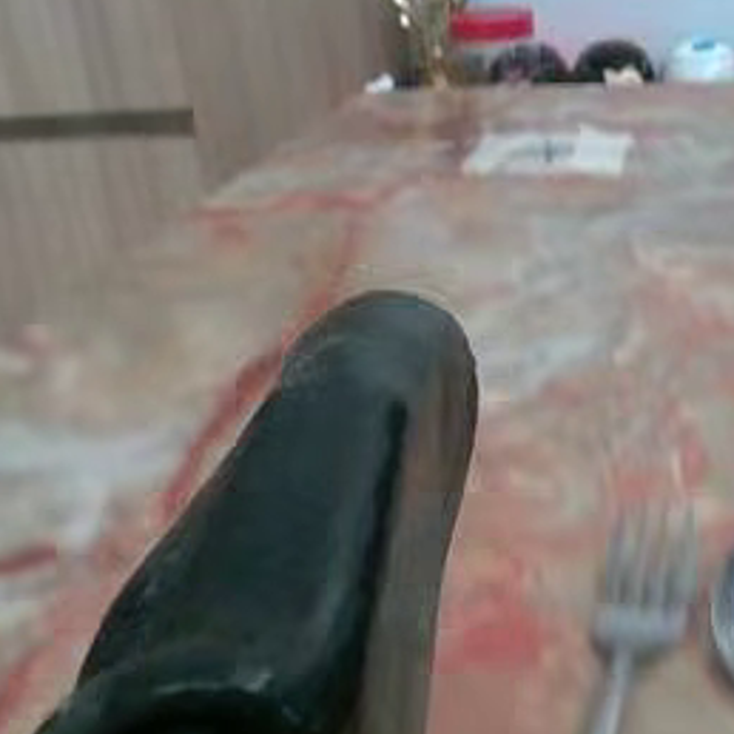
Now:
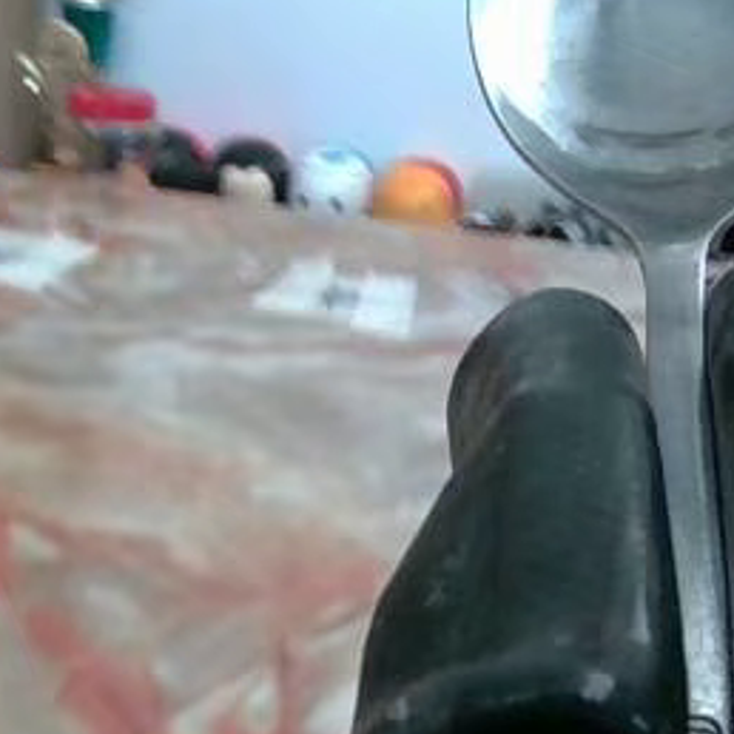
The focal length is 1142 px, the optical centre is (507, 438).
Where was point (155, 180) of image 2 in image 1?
[537, 92]
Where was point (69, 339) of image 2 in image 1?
[658, 213]
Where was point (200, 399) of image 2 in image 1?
out of view
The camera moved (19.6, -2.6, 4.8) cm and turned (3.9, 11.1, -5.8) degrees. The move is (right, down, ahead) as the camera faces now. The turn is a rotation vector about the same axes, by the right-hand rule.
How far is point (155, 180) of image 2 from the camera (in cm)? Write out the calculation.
Match in image 1: (537, 92)
Lens distortion: small
With the camera's turn undone = (537, 92) rotated by (-3.9, -11.1, 5.8) degrees = (347, 166)
Parallax in x = 347 - 155 = 192 px
Pixels from centre = 347 - 507 = -160 px
Depth = (focal length * move right - pixels from centre * move ahead) / parallax = (1142 * 19.6 - (-160) * 4.8) / 192 = (22383.2 - (-768)) / 192 = 23151.2 / 192 = 120.6 cm
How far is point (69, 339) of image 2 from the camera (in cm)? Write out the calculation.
Match in image 1: (658, 213)
Lens distortion: small
With the camera's turn undone = (658, 213) rotated by (-3.9, -11.1, 5.8) degrees = (453, 299)
Parallax in x = 453 - 69 = 384 px
Pixels from centre = 453 - 507 = -54 px
Depth = (focal length * move right - pixels from centre * move ahead) / parallax = (1142 * 19.6 - (-54) * 4.8) / 384 = (22383.2 - (-259.2)) / 384 = 22642.4 / 384 = 59.0 cm
